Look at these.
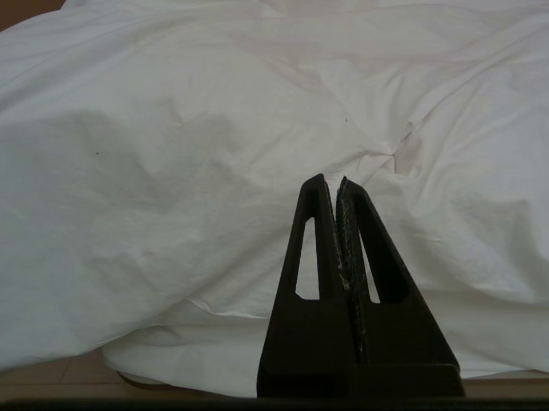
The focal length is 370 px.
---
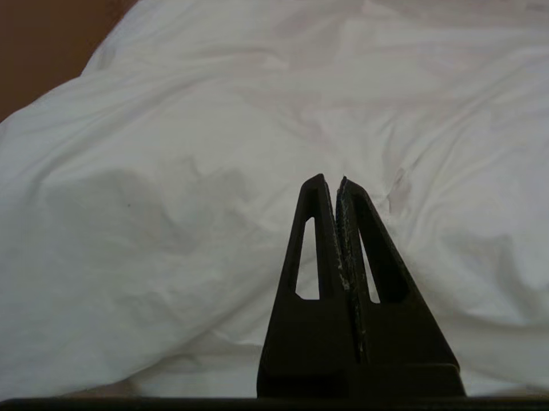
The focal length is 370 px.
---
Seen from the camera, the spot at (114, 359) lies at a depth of 41.4 centimeters.
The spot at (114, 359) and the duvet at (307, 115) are 35.1 centimeters apart.
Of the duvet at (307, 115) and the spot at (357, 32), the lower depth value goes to the duvet at (307, 115).
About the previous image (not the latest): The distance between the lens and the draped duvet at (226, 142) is 31.7 centimeters.
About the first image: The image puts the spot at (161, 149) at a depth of 32.3 centimeters.
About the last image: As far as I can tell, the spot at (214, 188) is 36.6 centimeters from the camera.
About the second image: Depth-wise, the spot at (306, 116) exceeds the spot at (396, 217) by 9.4 centimeters.
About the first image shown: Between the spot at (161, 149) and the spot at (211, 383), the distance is 30.9 centimeters.
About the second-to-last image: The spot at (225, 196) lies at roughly 31.7 centimeters from the camera.
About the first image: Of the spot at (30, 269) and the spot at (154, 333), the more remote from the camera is the spot at (154, 333).
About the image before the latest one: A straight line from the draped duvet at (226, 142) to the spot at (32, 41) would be 24.5 centimeters long.
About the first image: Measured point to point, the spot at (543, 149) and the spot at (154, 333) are 46.7 centimeters apart.
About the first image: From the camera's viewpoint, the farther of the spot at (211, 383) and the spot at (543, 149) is the spot at (211, 383).
